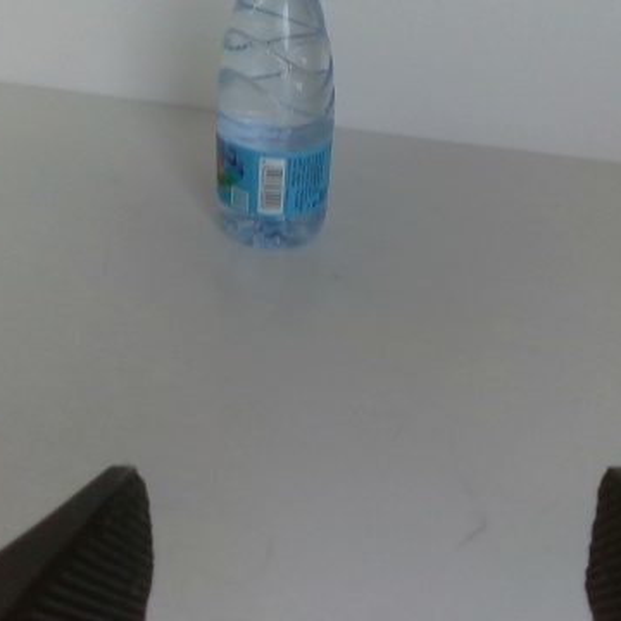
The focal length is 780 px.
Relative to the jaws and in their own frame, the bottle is 1.5 in to the left, 0.6 in up and 12.3 in forward.
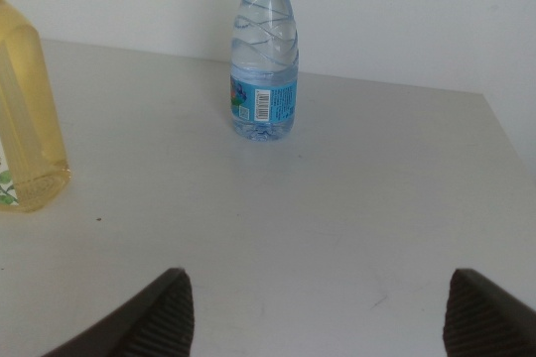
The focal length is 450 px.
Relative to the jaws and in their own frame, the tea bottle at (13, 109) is 7.7 in to the left, 0.5 in up and 7.6 in forward.
